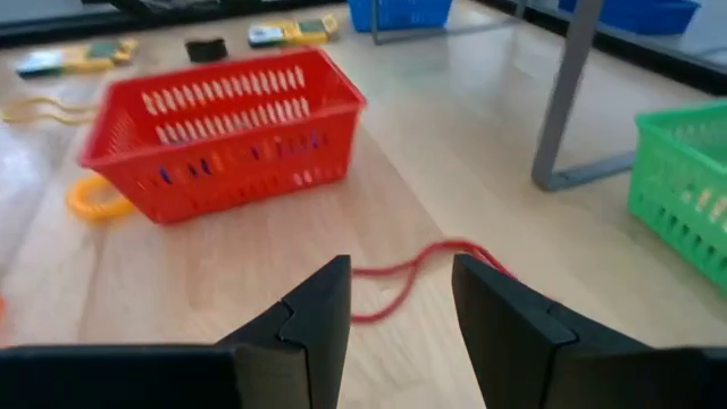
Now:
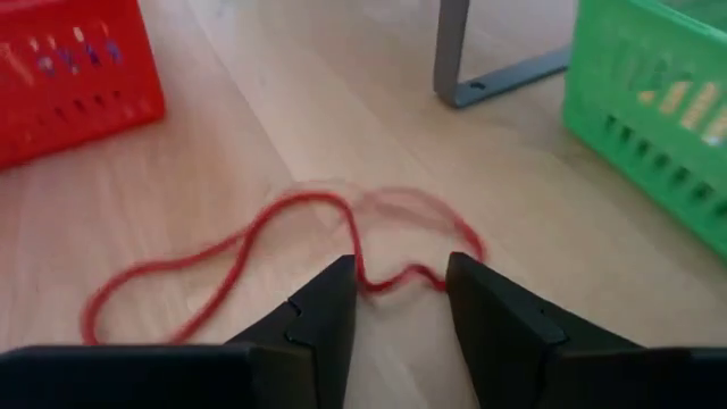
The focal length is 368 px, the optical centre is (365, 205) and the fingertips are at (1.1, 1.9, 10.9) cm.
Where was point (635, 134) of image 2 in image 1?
[679, 222]
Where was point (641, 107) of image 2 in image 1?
[682, 204]
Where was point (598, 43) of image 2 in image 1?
[652, 163]
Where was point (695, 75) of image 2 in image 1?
[713, 191]
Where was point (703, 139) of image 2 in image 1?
[723, 228]
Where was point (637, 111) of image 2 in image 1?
[680, 207]
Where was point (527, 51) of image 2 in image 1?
[601, 154]
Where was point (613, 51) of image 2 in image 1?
[663, 169]
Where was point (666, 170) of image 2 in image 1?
[700, 247]
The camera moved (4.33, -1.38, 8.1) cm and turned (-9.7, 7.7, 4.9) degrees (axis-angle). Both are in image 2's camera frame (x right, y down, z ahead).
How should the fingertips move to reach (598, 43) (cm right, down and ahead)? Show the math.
Same point in image 1: (652, 163)
Lens distortion: small
With the camera's turn undone = (652, 163) rotated by (9.7, -7.7, -4.9) degrees = (582, 83)
Disparity in y = 83 - 43 = 40 px
Pixels from centre = 83 - 205 = -122 px
Depth = (focal length * move down - pixels from centre * move ahead) / disparity = (368 * (-1.38) - (-122) * 8.1) / 40 = (-507.84 - (-988.2)) / 40 = 480.36 / 40 = 12.0 cm
Right of the camera = (x - centre x) * depth / focal length = (598 - 365) * 12.0 / 368 = 7.6 cm
Down from the camera = (y - centre y) * depth / focal length = (43 - 205) * 12.0 / 368 = -5.3 cm
From the fingertips = (right, down, depth) - fingertips = (7.6, -5.3, 12.0) - (1.1, 1.9, 10.9) = (6.5, -7.2, 1.1) cm
Would closing now pinch that exact spot? no
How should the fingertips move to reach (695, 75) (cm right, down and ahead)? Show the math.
Same point in image 1: (713, 191)
Lens distortion: small
With the camera's turn undone = (713, 191) rotated by (9.7, -7.7, -4.9) degrees = (632, 107)
Disparity in x = 632 - 695 = -63 px
Pixels from centre = 632 - 365 = 267 px
Depth = (focal length * move right - pixels from centre * move ahead) / disparity = (368 * 4.33 - 267 * 8.1) / (-63) = (1593.44 - 2162.7) / (-63) = -569.26 / (-63) = 9.0 cm
Right of the camera = (x - centre x) * depth / focal length = (695 - 365) * 9.0 / 368 = 8.1 cm
Down from the camera = (y - centre y) * depth / focal length = (75 - 205) * 9.0 / 368 = -3.2 cm
From the fingertips = (right, down, depth) - fingertips = (8.1, -3.2, 9.0) - (1.1, 1.9, 10.9) = (7.0, -5.1, -1.9) cm
Would closing now pinch that exact spot? no
